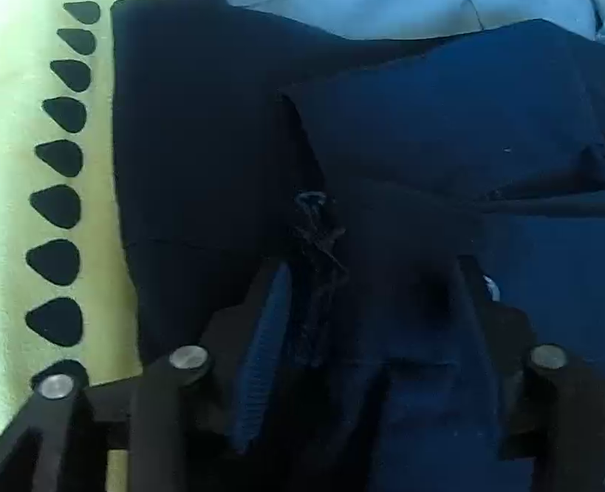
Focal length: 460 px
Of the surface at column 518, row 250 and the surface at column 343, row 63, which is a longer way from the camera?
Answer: surface at column 343, row 63
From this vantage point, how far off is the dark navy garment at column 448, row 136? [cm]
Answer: 14.1
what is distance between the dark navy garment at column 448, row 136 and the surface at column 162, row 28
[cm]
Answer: 10.8
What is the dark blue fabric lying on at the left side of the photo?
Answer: The dark blue fabric is lying on a yellow cloth.
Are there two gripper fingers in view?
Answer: Yes, there are two.
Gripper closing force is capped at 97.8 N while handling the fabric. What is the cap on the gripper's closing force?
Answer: 97.8 N
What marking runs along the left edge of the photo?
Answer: A column of dark, rounded teardrop-like spots runs down that side.
